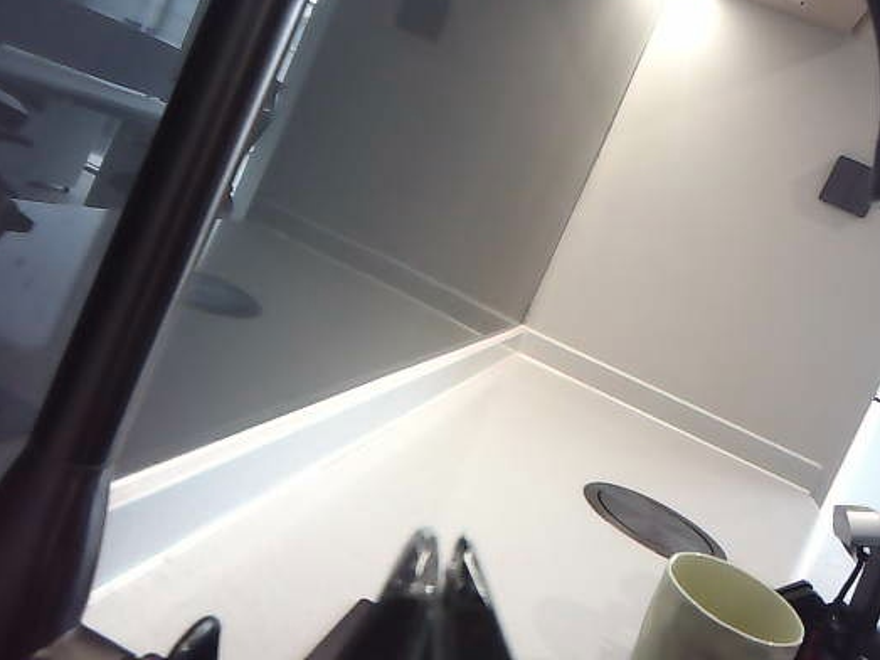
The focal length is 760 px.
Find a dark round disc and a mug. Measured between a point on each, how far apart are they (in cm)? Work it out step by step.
Dark round disc: at (657, 526), depth: about 82.7 cm
Mug: at (694, 627), depth: about 45.2 cm
Gap in the image plane: about 8.6 cm
Depth gap = 82.7 - 45.2 = 37.5 cm
Distance = sqrt(gap in the image plane^2 + depth gap^2) = sqrt(8.6^2 + 37.5^2) = 38.5 cm
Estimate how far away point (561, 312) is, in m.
1.423
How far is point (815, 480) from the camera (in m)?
1.306
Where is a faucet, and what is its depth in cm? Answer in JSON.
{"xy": [36, 532], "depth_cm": 21.8}
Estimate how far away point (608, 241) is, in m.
1.406
